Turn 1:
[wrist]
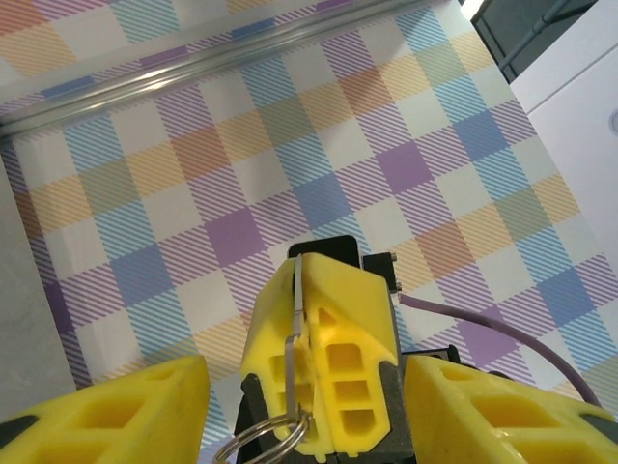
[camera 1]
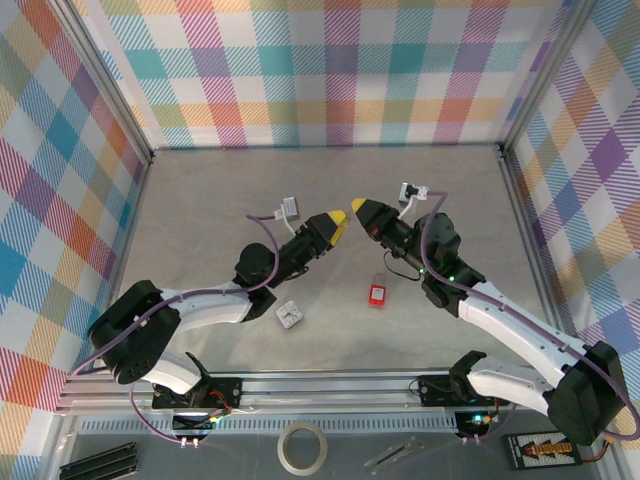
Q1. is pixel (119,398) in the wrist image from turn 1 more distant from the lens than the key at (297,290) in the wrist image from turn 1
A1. no

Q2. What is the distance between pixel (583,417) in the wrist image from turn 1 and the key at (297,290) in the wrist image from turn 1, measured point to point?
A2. 2.7 inches

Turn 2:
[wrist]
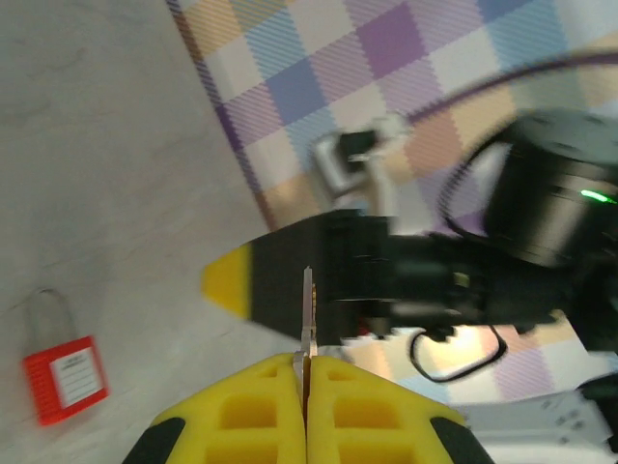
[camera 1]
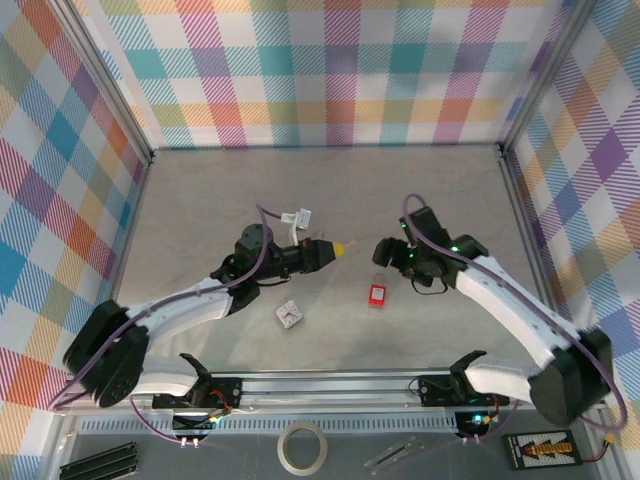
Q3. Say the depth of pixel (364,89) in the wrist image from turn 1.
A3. 30.2 inches

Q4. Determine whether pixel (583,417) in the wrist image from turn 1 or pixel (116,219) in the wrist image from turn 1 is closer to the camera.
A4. pixel (583,417) in the wrist image from turn 1

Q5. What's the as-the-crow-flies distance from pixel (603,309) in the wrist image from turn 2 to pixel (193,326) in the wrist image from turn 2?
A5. 13.4 inches

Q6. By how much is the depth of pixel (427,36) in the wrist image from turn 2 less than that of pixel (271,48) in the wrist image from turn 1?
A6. 6.6 inches

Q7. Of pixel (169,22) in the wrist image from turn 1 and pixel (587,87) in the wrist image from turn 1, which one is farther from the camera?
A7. pixel (587,87) in the wrist image from turn 1

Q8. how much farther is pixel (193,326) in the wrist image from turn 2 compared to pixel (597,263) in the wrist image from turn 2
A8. 7.9 inches

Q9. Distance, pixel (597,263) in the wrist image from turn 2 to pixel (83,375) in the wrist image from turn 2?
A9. 12.4 inches

